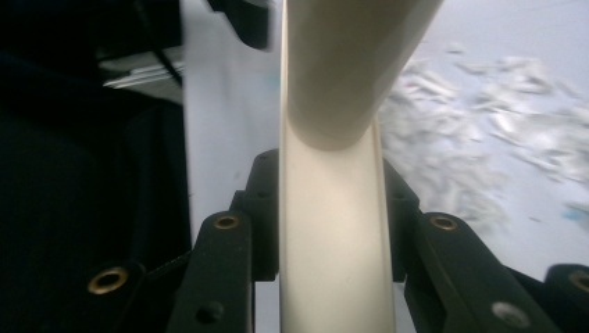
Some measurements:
Input: How far does the surface at x=381, y=174 lie from the point of view of this shot in meters? Format: JSON
Output: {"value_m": 0.083}
Input: Using depth, how far is the surface at x=238, y=61 from the surface at x=359, y=294 in meters? Format: JSON
Output: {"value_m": 0.256}
Input: Identify whichever of the surface at x=238, y=61 and the surface at x=359, y=294 lies farther from the camera. Format: JSON
Output: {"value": "surface at x=238, y=61"}
Input: Depth of the surface at x=554, y=251 from the viewer in meters? Format: JSON
Output: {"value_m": 0.169}
Input: So how far away from us is the surface at x=545, y=254 in this picture in meters? Format: JSON
Output: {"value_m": 0.169}
